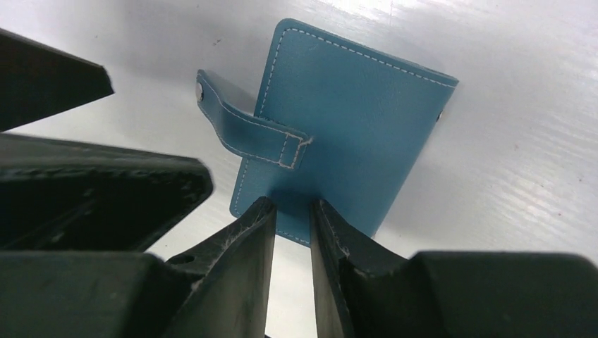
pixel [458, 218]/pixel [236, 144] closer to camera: Pixel [236, 144].
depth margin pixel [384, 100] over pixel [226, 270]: 62 mm.
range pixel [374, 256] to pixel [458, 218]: 106 mm.
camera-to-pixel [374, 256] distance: 77 mm.
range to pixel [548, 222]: 148 mm.
